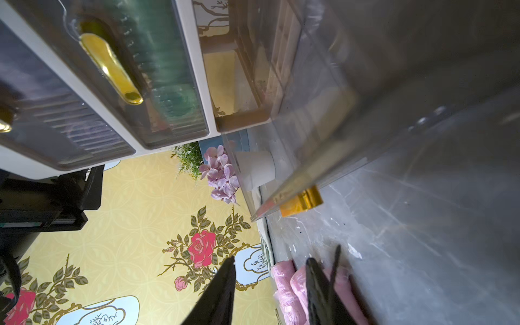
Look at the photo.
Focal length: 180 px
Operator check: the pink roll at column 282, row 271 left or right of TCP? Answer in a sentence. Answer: The pink roll at column 282, row 271 is positioned to the gripper's right.
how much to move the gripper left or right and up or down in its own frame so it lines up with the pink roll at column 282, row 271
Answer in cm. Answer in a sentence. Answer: The in-plane displacement from the gripper axis to the pink roll at column 282, row 271 amounts to 2.6 cm right and 19.6 cm down.
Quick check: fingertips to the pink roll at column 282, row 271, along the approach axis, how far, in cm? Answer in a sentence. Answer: To be level with the pink roll at column 282, row 271, the gripper must still advance 13.4 cm.
